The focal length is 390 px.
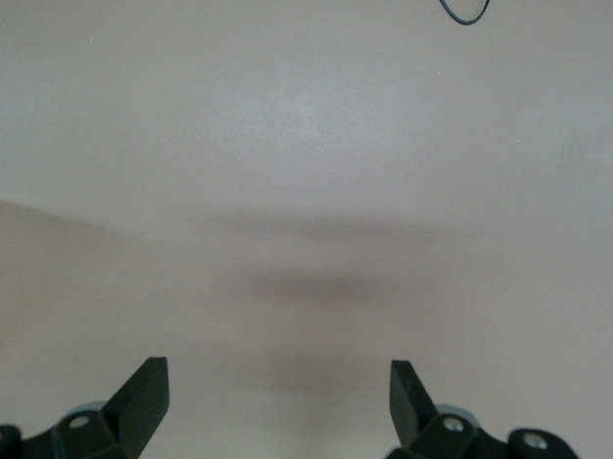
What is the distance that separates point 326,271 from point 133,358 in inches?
14.51

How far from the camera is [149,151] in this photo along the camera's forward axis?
55.0cm

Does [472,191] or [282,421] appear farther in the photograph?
[282,421]

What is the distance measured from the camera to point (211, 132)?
544 millimetres

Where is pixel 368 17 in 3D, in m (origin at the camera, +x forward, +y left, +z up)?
(0.518, -0.083, 0.283)

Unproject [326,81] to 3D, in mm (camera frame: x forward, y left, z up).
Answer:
(530, -28, 202)

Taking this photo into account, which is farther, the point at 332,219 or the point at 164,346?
the point at 164,346

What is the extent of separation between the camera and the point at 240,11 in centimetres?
51.9

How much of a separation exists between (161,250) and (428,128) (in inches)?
16.61

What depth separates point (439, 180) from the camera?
553 mm

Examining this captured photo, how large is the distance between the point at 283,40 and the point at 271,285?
0.34 meters

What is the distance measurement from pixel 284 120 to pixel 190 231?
21.0 cm

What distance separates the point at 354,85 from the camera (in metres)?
0.53

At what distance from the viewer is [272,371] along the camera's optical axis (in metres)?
0.61

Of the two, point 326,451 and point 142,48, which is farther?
point 326,451

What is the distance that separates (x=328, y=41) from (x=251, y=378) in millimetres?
508

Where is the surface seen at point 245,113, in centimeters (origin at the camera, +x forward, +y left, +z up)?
(53.9, 8.5, 16.2)

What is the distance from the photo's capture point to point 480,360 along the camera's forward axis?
0.60 meters

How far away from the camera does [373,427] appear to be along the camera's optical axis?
0.63 meters

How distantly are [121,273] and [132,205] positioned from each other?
0.347 ft

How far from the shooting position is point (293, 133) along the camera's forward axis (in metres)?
0.54
